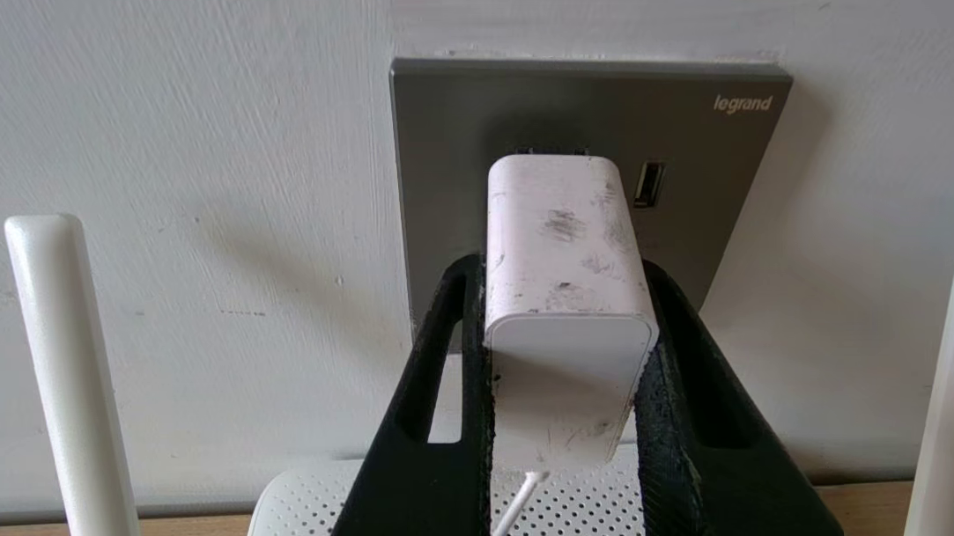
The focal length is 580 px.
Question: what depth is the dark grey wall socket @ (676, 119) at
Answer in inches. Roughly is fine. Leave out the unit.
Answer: 5

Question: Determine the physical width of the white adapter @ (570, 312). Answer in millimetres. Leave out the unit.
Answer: 28

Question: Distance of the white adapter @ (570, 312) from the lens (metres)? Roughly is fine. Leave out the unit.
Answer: 0.10

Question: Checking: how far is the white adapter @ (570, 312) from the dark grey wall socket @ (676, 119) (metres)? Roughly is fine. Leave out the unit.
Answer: 0.06

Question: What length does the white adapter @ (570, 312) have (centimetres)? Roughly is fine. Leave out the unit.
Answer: 7

